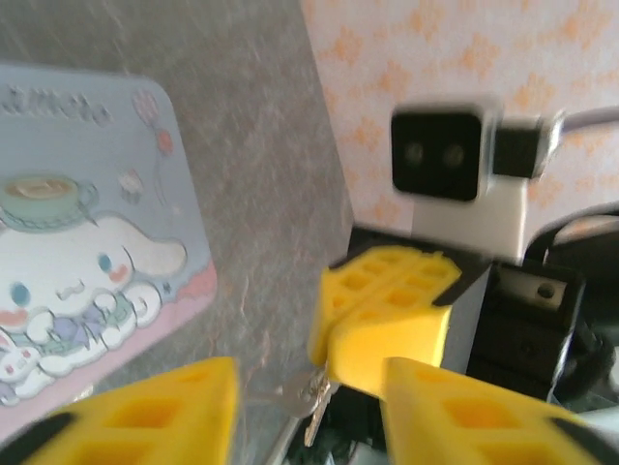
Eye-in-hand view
(1) Along the viewing direction, how far away is pixel (208, 273)? [cm] Reply in plain English.
Solution: Close to 22.3 cm.
(2) Compute the depth of pixel (530, 286) in camera coordinates. [cm] Reply in plain English.
Solution: Pixel (530, 286) sits about 15.4 cm away.
(3) I want to know how far pixel (72, 137) is from the camera. [cm] Reply in plain English.
Solution: The depth is 15.8 cm.
(4) Pixel (191, 293) and pixel (279, 200): which is further from the camera? Reply in plain English.
Solution: Pixel (279, 200), it's more distant.
(5) For this image, determine the depth of pixel (592, 25). [cm] Reply in plain English.
Solution: Depth: 48.1 cm.
(6) Estimate the true distance between pixel (530, 286) and pixel (409, 66). [cm] Reply in plain English.
Solution: roughly 51.6 cm
(7) What is the distance between the camera and pixel (409, 66)? [cm] Reply in plain English.
Solution: The camera is 58.2 cm from pixel (409, 66).
